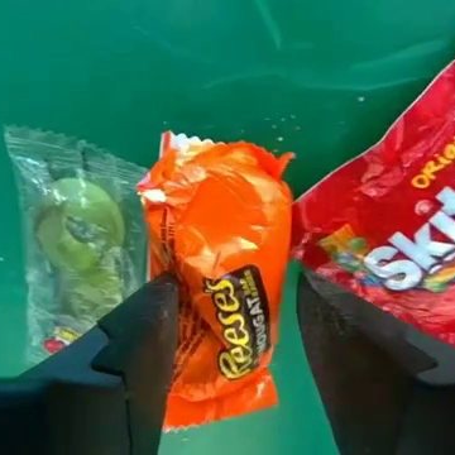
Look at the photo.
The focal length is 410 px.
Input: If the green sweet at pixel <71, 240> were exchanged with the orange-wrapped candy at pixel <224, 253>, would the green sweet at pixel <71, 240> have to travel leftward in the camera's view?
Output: No
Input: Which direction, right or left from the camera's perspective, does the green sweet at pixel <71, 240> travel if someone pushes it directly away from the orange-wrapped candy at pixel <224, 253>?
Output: Left
